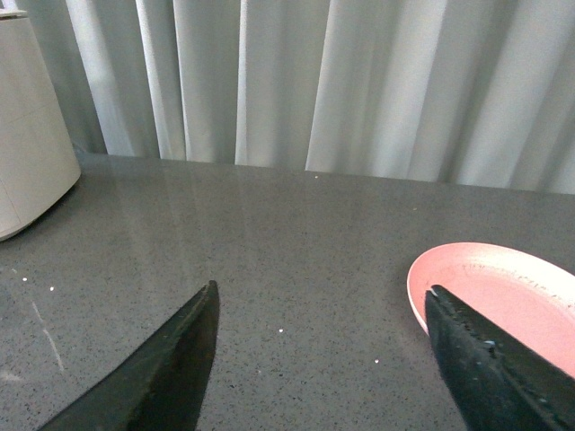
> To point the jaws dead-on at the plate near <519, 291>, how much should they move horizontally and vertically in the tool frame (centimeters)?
27.8cm to the right / 22.4cm down
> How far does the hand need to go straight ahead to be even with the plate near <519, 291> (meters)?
0.257m
